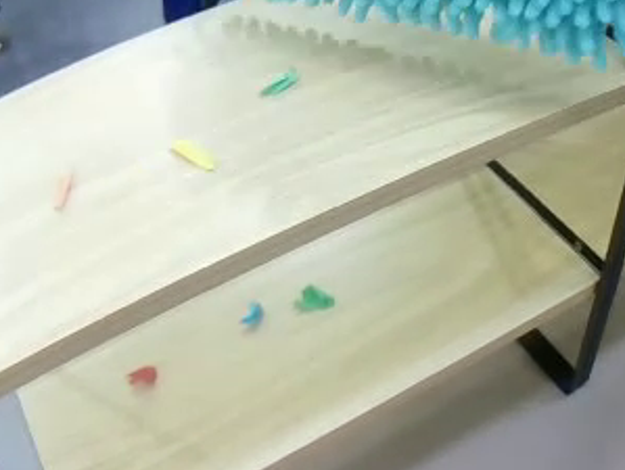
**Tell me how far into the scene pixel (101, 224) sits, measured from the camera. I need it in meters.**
0.346 meters

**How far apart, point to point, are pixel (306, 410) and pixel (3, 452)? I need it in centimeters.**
100.3 centimeters

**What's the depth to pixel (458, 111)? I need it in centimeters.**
37.0 centimeters

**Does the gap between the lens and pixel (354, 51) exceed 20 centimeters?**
Yes

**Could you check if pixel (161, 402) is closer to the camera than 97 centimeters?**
Yes

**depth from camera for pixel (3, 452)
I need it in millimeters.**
1257 millimeters

